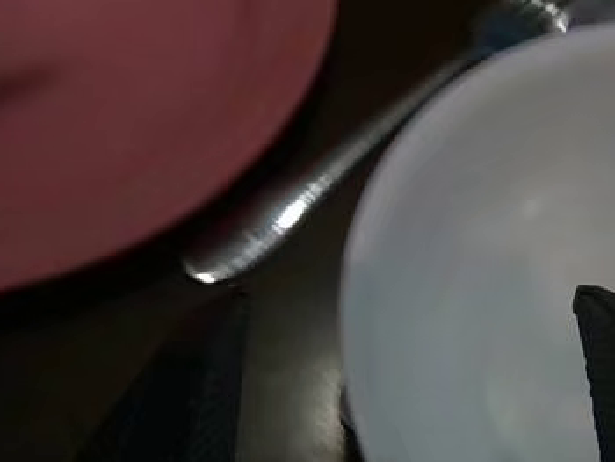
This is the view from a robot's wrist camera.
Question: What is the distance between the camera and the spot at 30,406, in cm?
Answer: 16.6

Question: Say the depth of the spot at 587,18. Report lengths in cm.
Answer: 22.1

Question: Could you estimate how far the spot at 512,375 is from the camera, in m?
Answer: 0.161

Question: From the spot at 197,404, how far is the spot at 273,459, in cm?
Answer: 8.7

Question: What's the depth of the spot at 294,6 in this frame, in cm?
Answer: 21.3

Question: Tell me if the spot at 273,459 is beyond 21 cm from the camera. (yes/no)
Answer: No.

